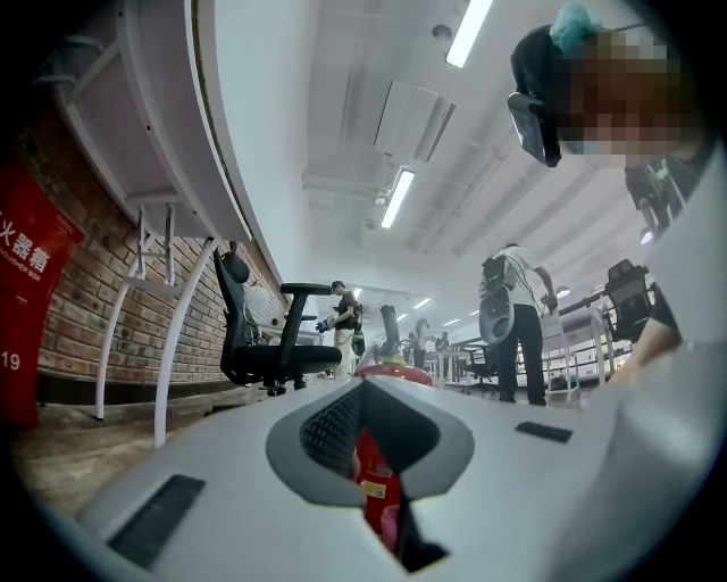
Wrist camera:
**Would you say pixel 360,251 is behind pixel 343,340, depth-wise, from the camera's view?**
yep

**i need the depth for pixel 515,225
A rough figure will do.**
10 feet

**Is the distance from the camera to pixel 458,215 smaller than the distance from the camera to pixel 372,292?**
yep

**Pixel 299,222 is how far from the camera? A rough figure will do.**
9 feet

**Determine whether pixel 386,182 is positioned at a distance of less than 20 feet from the camera.**
yep

